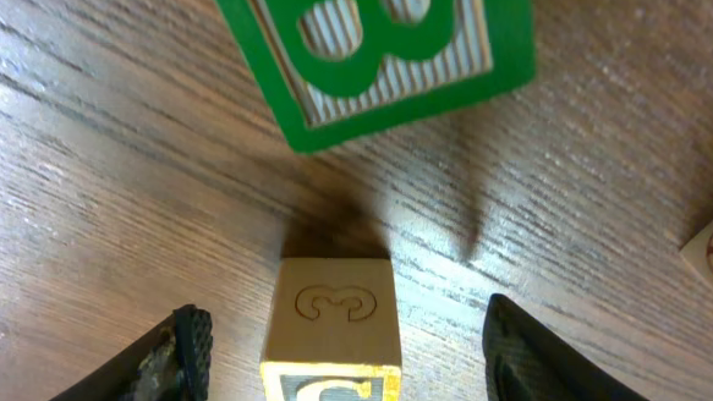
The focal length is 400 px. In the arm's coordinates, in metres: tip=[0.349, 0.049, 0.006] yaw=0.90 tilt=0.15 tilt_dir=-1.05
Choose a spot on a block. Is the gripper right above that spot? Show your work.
Block: pixel (330, 355)
Going straight down, the gripper lands at: (329, 326)
Offset right in the image ≈ 0.002 m
Offset up in the image ≈ 0.009 m, ignoring height (the point only appears below the landing spot because of the viewpoint)
Image right, in the arm's axes = (cos(yaw), sin(yaw)) = (cos(0.90), sin(0.90)) = (0.622, 0.783)
Image up, in the arm's axes = (-sin(yaw), cos(yaw)) = (-0.783, 0.622)
Move = offset right * image right + offset up * image up = 0.002 * (0.622, 0.783) + 0.009 * (-0.783, 0.622) = (-0.006, 0.007) m
Goal = tip + move = (0.349, 0.049) + (-0.006, 0.007) = (0.343, 0.056) m
Distance to move = sqrt((-0.006)^2 + 0.007^2) = 0.009 m
Lined up (within 0.02 m)? 0.009 < 0.02, so yes
